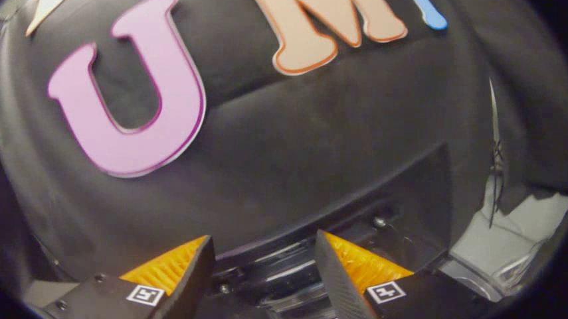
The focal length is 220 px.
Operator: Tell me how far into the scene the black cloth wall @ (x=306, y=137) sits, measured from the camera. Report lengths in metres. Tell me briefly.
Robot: The distance from the camera to the black cloth wall @ (x=306, y=137) is 0.337 metres.
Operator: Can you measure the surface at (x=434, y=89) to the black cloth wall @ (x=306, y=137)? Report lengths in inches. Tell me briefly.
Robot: The straight-line distance between the surface at (x=434, y=89) and the black cloth wall @ (x=306, y=137) is 13.6 inches.
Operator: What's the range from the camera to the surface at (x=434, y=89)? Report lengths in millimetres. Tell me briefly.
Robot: From the lens, the surface at (x=434, y=89) is about 385 millimetres away.
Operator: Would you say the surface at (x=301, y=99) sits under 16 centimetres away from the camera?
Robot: No
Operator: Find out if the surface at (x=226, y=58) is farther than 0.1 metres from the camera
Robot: Yes
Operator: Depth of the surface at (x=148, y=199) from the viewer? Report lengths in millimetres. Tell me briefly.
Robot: The camera sees the surface at (x=148, y=199) at a depth of 304 millimetres.
